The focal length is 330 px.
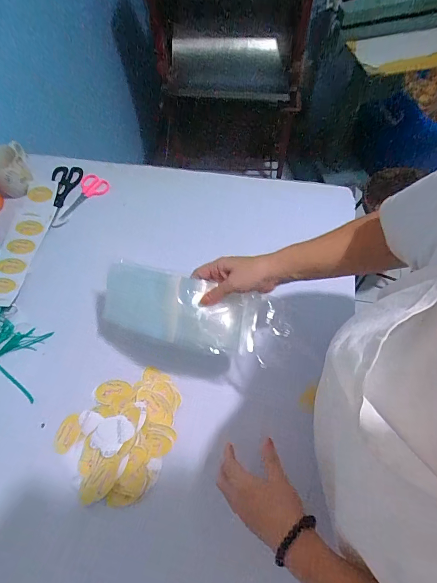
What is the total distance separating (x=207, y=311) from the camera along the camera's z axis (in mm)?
496

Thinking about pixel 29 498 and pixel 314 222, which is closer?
pixel 29 498

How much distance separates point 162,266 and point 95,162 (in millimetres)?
309

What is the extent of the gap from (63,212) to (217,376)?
0.534 metres

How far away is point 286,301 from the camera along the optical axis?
1.583 ft

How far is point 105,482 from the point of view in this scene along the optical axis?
1.716 ft

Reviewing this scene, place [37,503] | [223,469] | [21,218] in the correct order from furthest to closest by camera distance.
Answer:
1. [21,218]
2. [37,503]
3. [223,469]

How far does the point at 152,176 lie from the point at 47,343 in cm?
46.4

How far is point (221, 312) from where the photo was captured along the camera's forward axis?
1.622 feet

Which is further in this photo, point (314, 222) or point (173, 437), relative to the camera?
point (314, 222)

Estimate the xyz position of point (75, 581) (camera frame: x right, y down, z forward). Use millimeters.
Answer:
(-203, 411, 474)

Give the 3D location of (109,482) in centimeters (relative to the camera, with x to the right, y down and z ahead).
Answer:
(-17.1, 29.9, 52.3)

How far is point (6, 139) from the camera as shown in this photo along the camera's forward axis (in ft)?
2.605

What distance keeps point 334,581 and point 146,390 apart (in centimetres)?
37.4

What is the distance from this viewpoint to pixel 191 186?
85.9cm

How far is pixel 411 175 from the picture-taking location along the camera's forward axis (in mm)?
908

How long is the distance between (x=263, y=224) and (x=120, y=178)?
0.404 m

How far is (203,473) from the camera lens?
0.539 meters

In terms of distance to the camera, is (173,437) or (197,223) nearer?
(173,437)

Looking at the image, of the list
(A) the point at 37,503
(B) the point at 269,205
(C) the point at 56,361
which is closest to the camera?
(A) the point at 37,503

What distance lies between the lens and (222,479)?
433mm

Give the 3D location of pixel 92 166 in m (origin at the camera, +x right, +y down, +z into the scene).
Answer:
(-0.312, -0.311, 0.829)

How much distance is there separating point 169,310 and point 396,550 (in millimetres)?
363
